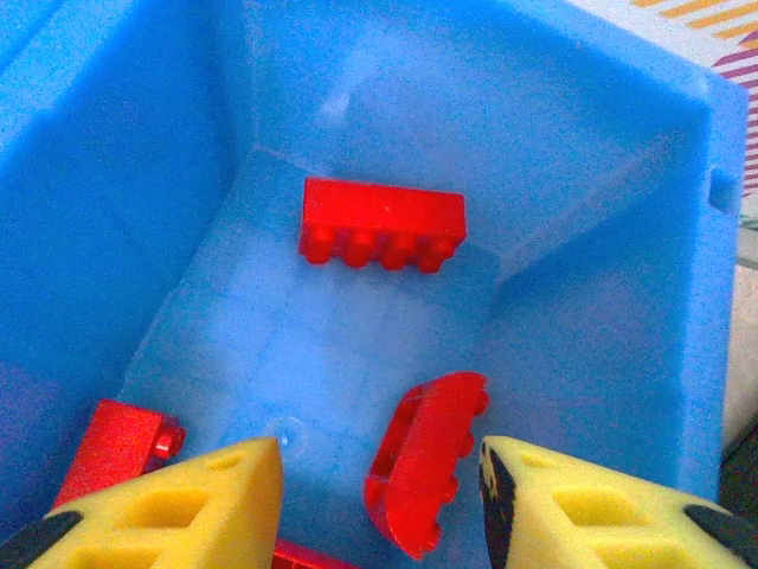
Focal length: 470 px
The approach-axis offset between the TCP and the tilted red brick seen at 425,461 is 0.04 m.
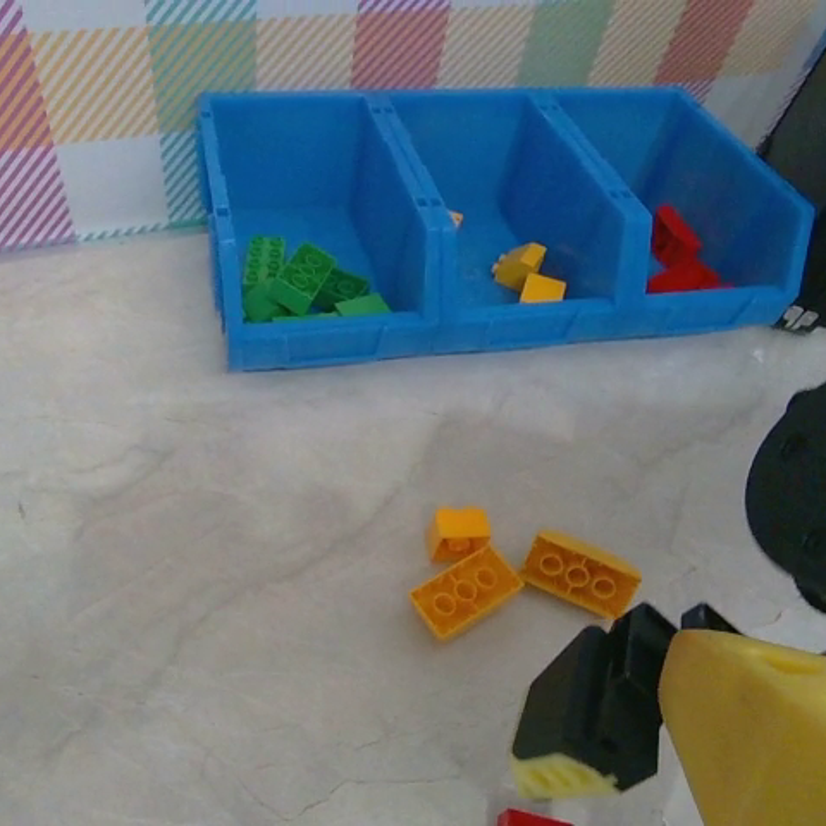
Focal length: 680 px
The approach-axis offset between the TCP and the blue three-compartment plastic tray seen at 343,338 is 0.39 m.
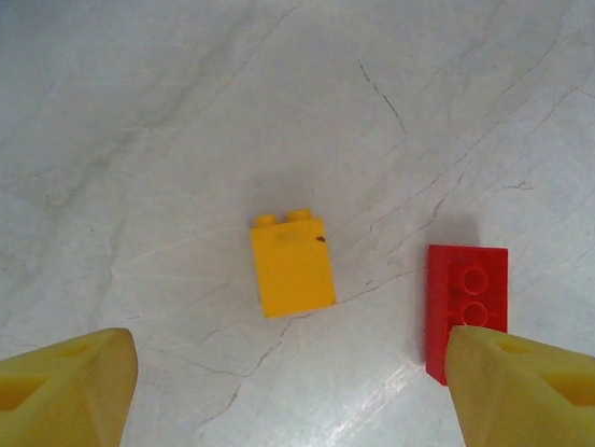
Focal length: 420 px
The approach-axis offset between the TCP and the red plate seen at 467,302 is 0.09 m.
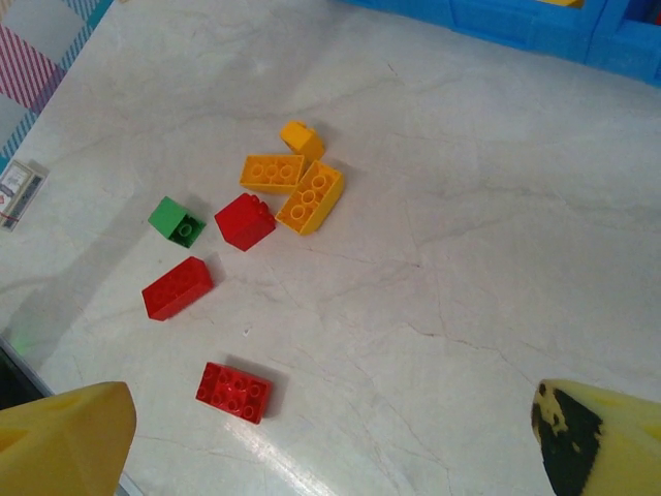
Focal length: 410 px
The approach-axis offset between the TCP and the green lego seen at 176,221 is 0.29 m.
